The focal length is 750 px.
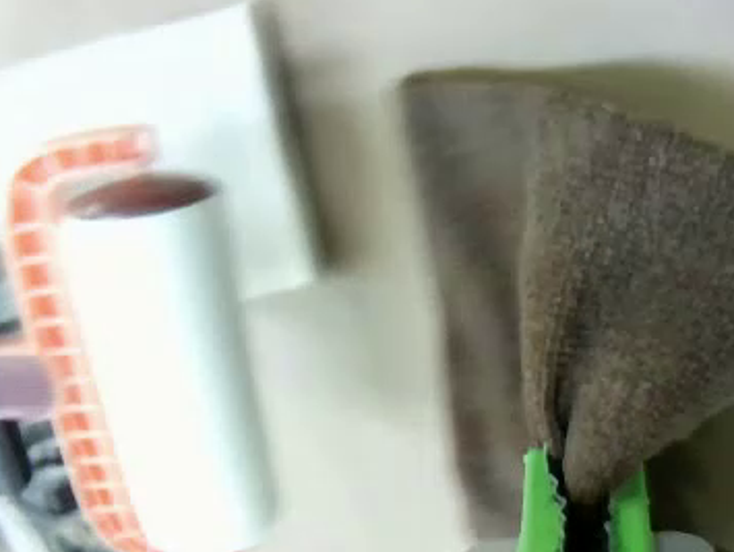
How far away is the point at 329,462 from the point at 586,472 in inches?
9.02

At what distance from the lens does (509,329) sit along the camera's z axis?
19.8 cm

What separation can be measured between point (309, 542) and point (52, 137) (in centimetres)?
24.6

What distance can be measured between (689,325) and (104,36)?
0.33 m

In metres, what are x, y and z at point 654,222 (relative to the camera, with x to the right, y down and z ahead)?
(0.051, -0.010, 0.127)

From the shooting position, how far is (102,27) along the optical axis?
357mm

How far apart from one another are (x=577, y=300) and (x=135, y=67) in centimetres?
18.2

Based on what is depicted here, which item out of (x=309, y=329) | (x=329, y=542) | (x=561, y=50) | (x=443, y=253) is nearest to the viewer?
(x=561, y=50)

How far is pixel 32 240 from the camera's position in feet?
0.56

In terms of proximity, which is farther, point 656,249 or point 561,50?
point 561,50

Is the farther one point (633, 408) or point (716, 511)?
point (716, 511)

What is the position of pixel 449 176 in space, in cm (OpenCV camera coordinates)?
(2.2, -2.7, 20.3)

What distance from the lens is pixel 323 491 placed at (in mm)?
353

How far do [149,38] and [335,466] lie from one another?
0.20m

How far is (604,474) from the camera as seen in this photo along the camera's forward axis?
119mm

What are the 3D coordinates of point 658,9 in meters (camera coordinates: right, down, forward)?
(0.067, -0.063, 0.159)

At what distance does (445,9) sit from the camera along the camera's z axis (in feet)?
0.67

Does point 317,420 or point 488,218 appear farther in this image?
point 317,420

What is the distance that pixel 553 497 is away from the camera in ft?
0.39

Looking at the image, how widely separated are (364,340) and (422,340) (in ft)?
0.10

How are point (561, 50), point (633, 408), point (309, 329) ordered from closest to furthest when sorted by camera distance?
point (633, 408), point (561, 50), point (309, 329)

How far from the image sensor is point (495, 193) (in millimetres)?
191

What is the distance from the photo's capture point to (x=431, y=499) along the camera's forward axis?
291 mm
